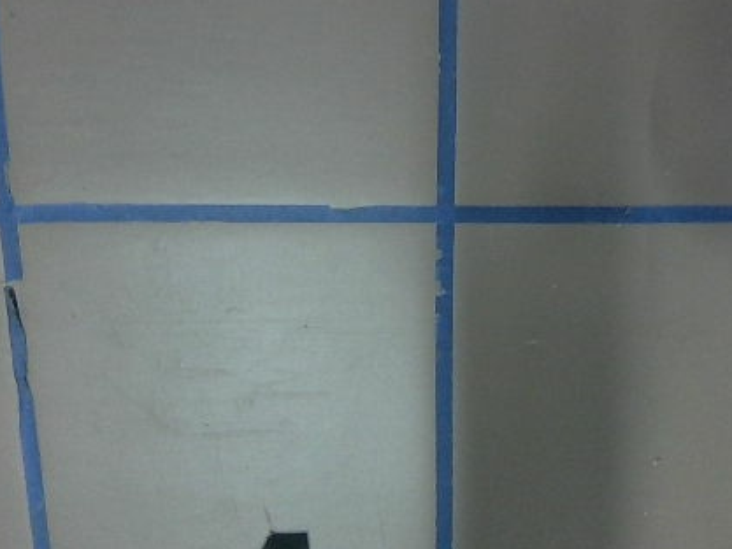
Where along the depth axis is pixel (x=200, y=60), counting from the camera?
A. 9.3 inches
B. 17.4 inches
B. 17.4 inches
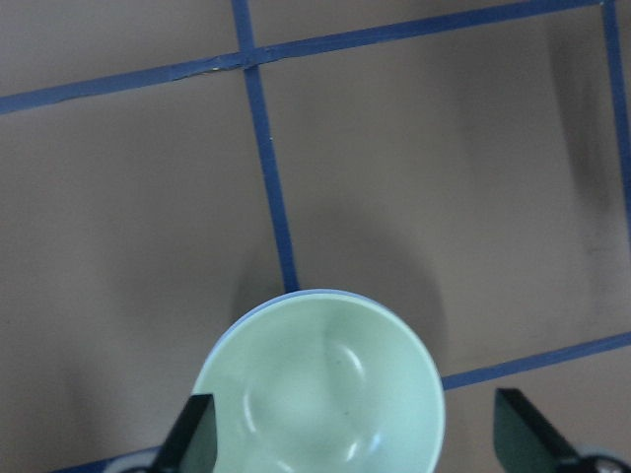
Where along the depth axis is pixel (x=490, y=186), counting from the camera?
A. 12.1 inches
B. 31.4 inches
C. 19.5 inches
A. 12.1 inches
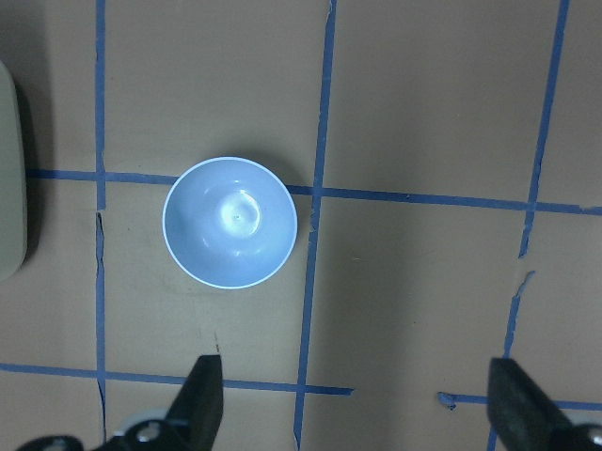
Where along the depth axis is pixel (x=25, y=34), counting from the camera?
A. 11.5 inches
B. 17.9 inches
B. 17.9 inches
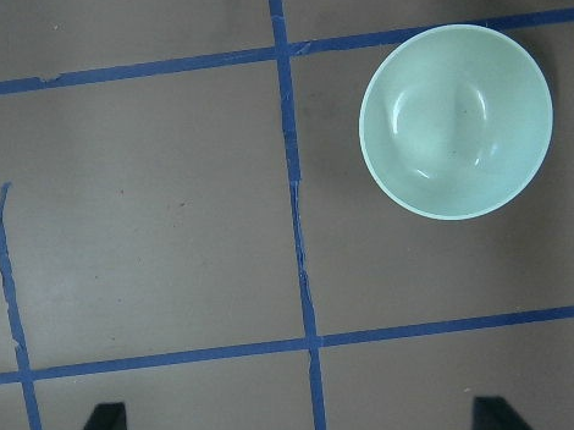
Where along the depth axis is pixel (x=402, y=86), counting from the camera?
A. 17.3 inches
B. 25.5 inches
A. 17.3 inches
